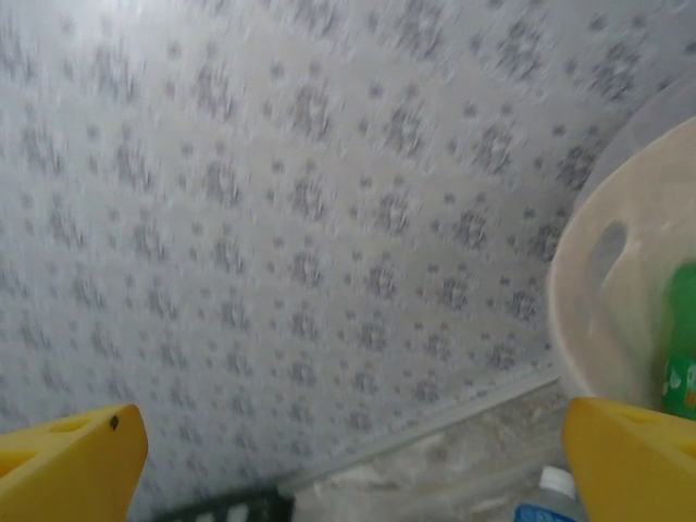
Q1. How far across, left or right, is the white-capped bottle located at (555, 505) from the jaws? A rough figure will do. Don't use digits.
A1. Right: nineteen centimetres.

Q2. Looking at the image, does the green bottle located at (678, 380) sit to the right of the end effector?
A2. Yes.

Q3. In gripper-forward terms, how far away is the green bottle located at (678, 380) from the tips? A rough figure will do. Don't use digits.
A3. Fifteen centimetres.

Q4. Is the white-capped bottle located at (555, 505) still farther away than 7.6 centimetres along the line the tool tip is pointing?
A4. Yes.

